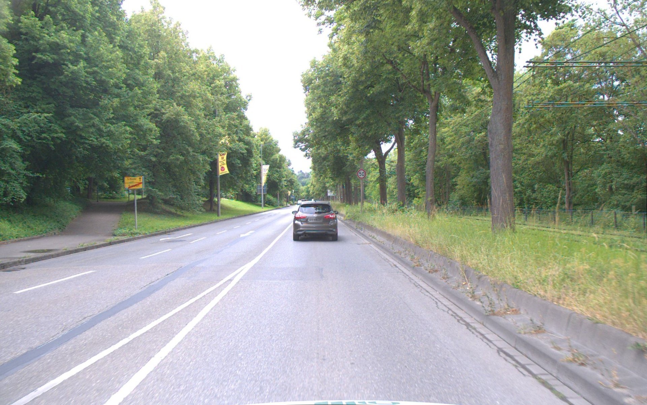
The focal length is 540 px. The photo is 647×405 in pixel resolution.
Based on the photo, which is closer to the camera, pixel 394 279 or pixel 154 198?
pixel 394 279

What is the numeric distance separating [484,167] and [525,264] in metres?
52.4

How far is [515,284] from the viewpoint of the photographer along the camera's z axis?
24.3 feet

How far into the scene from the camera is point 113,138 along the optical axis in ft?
87.3

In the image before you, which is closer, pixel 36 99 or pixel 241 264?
pixel 241 264

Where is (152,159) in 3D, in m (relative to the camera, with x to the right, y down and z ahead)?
(-12.79, -2.76, 39.42)

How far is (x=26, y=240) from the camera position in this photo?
21940 millimetres

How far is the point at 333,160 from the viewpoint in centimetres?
6322

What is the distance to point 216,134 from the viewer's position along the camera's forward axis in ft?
137

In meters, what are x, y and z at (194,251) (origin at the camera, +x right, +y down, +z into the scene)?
(-4.19, 1.56, 17.02)

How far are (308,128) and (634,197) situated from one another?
21231mm

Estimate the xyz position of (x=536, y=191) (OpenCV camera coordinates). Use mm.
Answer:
(17100, -627, 44746)

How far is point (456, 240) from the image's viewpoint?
11258mm

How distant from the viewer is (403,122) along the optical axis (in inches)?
1141

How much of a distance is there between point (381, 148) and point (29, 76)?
70.6ft

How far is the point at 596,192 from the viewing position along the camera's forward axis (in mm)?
36790

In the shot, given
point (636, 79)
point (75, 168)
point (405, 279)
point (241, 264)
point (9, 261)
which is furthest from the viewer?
point (75, 168)

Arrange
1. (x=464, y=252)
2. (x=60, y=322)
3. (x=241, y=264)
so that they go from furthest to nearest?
(x=241, y=264) → (x=464, y=252) → (x=60, y=322)

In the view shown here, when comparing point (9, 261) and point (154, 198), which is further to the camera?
point (154, 198)

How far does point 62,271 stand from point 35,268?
207 centimetres

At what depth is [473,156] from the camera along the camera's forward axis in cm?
5423

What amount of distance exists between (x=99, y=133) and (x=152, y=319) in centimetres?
2312

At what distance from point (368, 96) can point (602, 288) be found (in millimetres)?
29217
